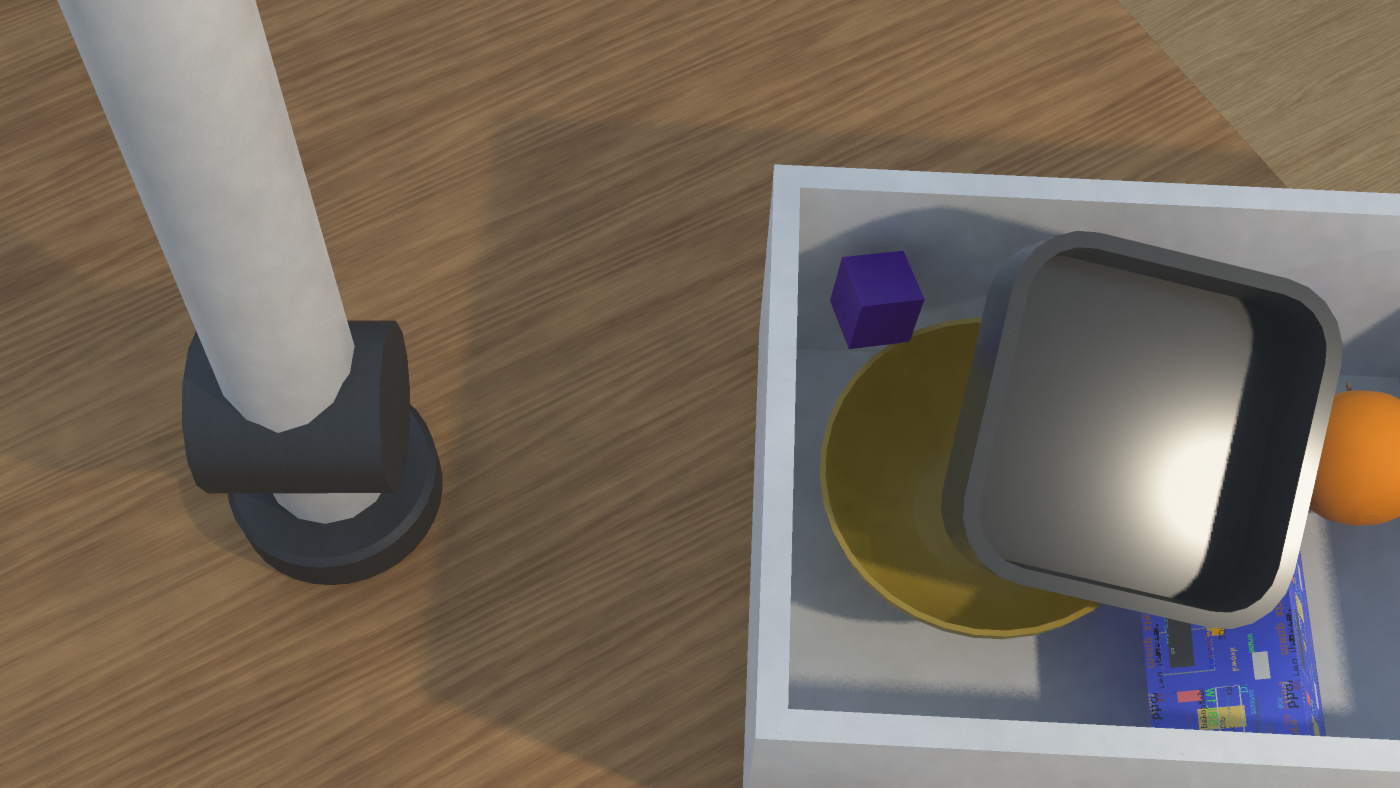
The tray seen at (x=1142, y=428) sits 77 centimeters from the camera.
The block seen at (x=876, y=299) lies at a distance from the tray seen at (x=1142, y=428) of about 15 centimeters.
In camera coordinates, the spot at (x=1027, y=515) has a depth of 77 centimeters.
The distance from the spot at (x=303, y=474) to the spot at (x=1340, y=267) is 56 centimeters.
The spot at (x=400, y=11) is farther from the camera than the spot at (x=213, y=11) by 51 centimeters.
